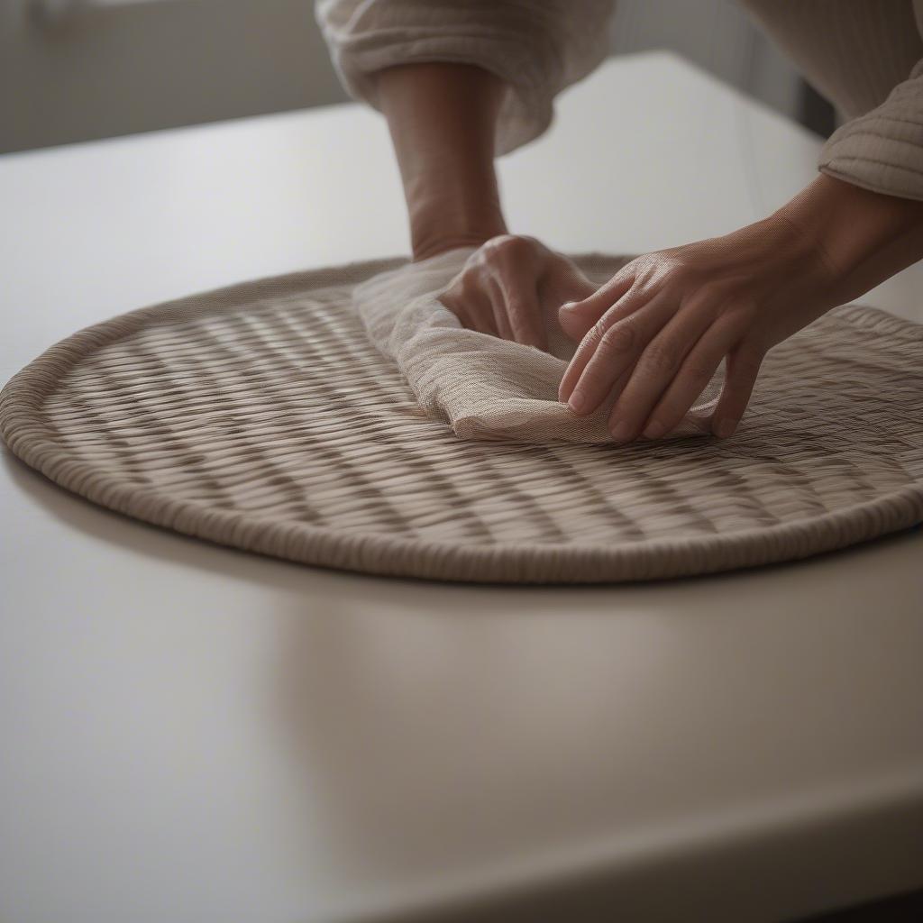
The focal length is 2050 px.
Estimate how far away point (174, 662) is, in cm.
109.5
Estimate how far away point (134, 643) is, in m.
1.116
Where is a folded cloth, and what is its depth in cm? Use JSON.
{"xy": [483, 363], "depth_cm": 135.0}
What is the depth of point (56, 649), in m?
1.118
